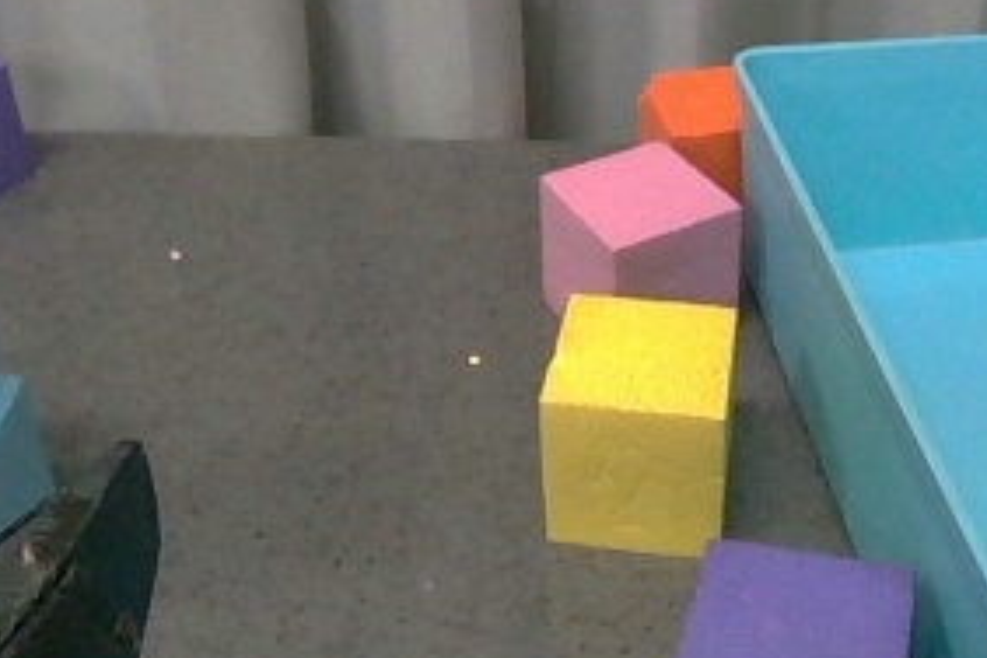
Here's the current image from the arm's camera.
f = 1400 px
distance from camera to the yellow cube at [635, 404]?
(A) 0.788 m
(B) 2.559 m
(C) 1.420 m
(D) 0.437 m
D
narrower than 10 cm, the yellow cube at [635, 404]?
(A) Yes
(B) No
A
